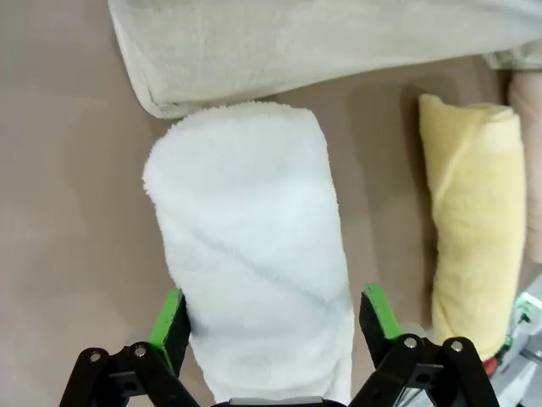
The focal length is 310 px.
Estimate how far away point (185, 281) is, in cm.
12.0
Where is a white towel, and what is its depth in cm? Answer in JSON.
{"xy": [255, 253], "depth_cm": 11.3}
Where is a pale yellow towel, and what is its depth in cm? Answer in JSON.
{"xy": [473, 229], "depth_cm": 17.8}
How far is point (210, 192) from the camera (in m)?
0.109
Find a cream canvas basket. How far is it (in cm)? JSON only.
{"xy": [322, 43], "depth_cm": 8.8}
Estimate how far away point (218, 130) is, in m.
0.113
